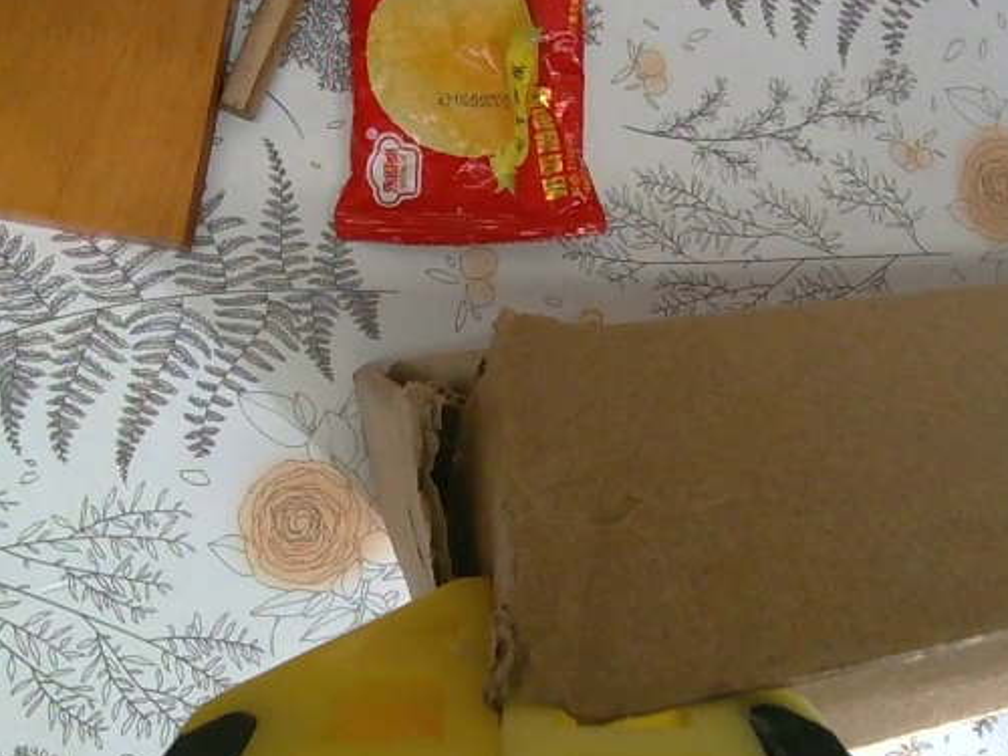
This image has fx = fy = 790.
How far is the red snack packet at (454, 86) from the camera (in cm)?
26.4
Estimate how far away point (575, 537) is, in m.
0.08
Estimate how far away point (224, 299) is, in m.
0.24
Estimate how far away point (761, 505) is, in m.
0.09
